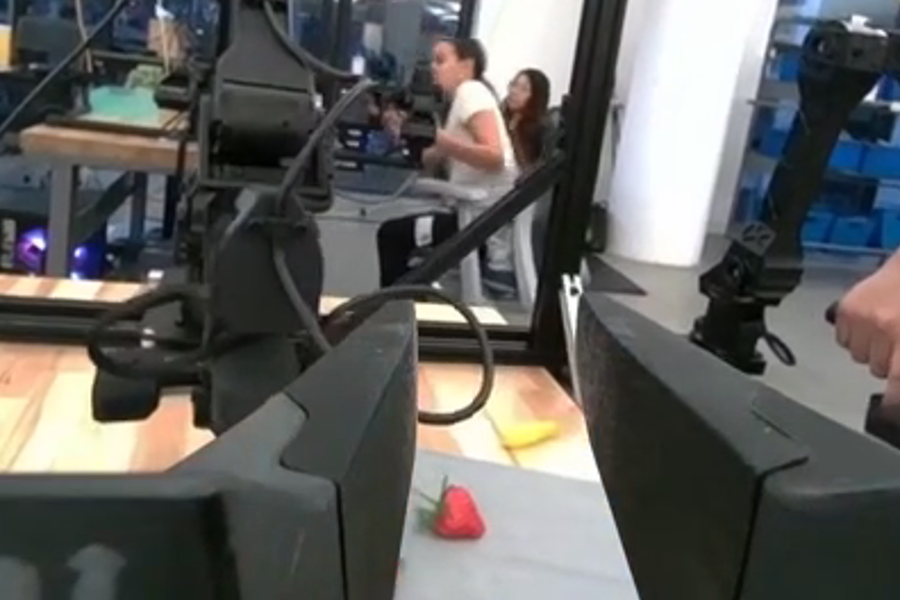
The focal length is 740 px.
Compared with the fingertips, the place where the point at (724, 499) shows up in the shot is lower.
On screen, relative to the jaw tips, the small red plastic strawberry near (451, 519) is lower.
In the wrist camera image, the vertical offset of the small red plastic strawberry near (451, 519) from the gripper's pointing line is 31.0 centimeters down.
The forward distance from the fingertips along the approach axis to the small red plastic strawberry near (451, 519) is 29.0 centimeters.
